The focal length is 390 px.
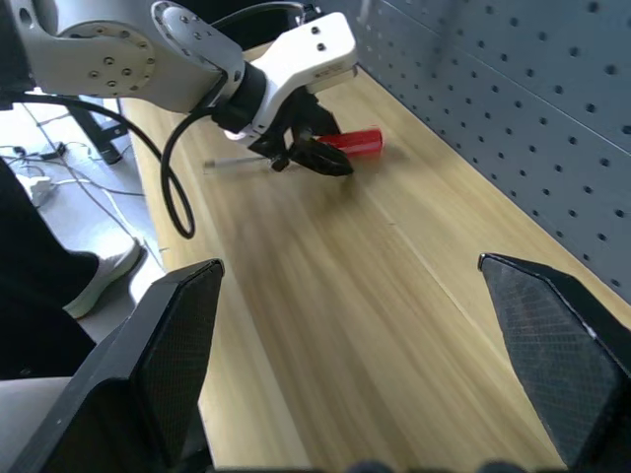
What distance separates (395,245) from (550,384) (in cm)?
23.5

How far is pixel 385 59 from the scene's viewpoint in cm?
39.7

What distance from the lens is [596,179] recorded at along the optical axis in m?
0.235

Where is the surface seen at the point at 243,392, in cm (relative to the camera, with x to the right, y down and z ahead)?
(-4.5, 10.3, 25.6)

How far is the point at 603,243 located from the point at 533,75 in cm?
11.8

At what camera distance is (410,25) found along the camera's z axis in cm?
33.6

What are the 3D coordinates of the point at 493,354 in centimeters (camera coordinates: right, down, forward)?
(11.8, 7.6, 25.0)

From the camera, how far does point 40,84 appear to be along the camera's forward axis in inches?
7.93

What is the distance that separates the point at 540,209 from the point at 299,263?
0.614ft

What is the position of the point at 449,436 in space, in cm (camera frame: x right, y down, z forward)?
(8.1, 11.7, 22.7)

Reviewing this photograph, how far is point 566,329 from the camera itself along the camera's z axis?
0.070m

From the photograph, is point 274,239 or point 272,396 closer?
point 272,396

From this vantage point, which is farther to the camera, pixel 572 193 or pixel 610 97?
pixel 572 193

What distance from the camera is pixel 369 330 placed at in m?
0.270

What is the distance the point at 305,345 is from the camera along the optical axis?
0.886 feet

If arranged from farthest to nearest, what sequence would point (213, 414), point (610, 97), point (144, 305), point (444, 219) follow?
point (444, 219) → point (213, 414) → point (610, 97) → point (144, 305)

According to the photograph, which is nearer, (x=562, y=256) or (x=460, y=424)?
(x=460, y=424)

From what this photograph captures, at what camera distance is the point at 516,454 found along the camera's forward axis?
21.7 centimetres

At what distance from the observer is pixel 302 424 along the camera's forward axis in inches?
9.47

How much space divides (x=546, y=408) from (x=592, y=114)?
212mm

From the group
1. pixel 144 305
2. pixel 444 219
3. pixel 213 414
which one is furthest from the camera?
pixel 444 219

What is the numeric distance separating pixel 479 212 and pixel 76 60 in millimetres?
293

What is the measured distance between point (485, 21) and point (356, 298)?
0.211m
